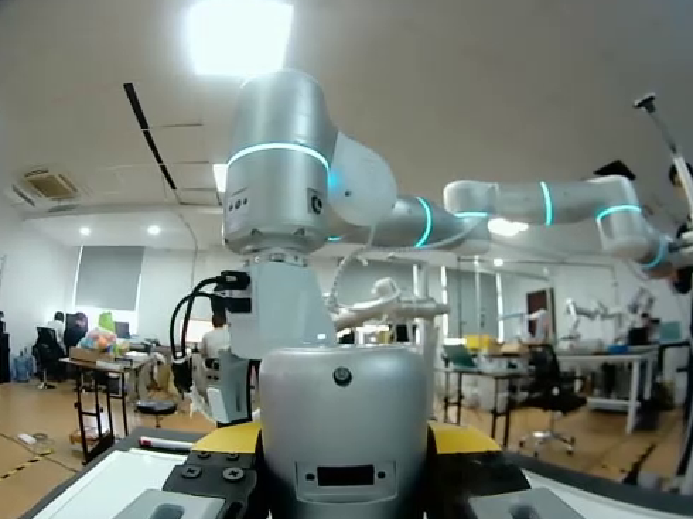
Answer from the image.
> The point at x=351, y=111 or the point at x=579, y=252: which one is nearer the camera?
The point at x=351, y=111
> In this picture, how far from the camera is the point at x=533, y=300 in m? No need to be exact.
4.7 m
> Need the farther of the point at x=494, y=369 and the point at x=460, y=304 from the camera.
The point at x=460, y=304
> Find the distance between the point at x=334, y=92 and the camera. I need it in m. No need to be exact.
2.0 m
